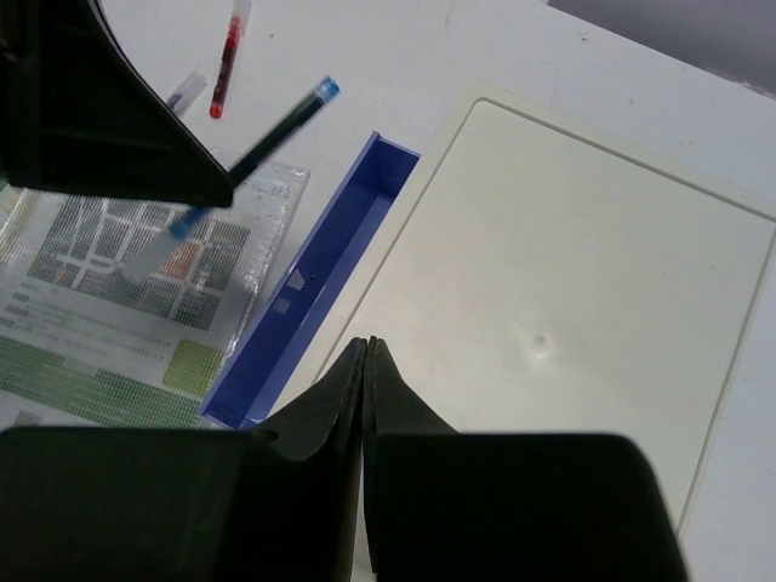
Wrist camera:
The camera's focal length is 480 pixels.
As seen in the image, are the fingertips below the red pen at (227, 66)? Yes.
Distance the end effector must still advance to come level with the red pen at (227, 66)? 14.8 inches.
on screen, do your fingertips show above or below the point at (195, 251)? Below.
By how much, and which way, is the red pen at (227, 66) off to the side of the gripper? 5.9 inches to the left.
